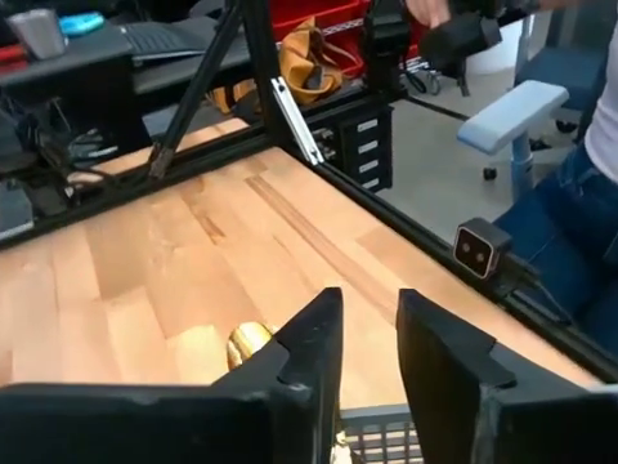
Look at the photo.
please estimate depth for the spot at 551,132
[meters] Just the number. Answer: 2.017
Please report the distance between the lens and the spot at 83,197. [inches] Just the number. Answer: 24.8
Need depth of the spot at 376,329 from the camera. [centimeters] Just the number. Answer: 39.1
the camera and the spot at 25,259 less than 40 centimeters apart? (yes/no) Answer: No.
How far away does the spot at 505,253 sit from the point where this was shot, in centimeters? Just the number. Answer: 38.2
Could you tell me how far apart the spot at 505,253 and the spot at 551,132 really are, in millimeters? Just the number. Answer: 1990
